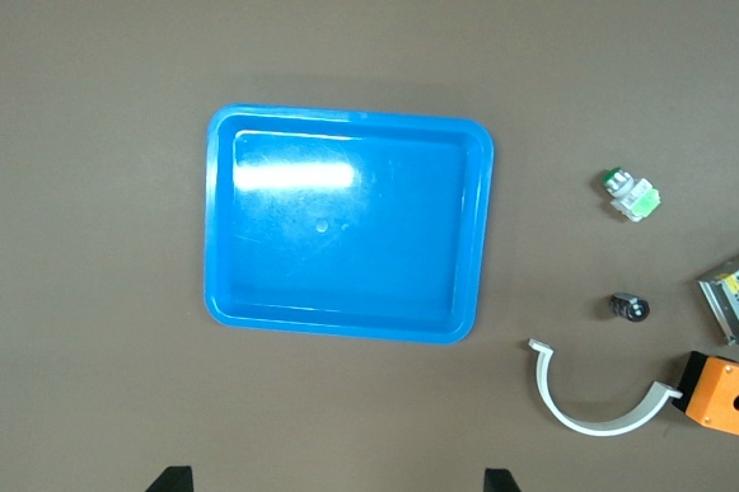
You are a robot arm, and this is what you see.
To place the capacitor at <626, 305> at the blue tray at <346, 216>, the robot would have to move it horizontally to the left in the image.
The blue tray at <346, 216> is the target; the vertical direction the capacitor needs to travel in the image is up.
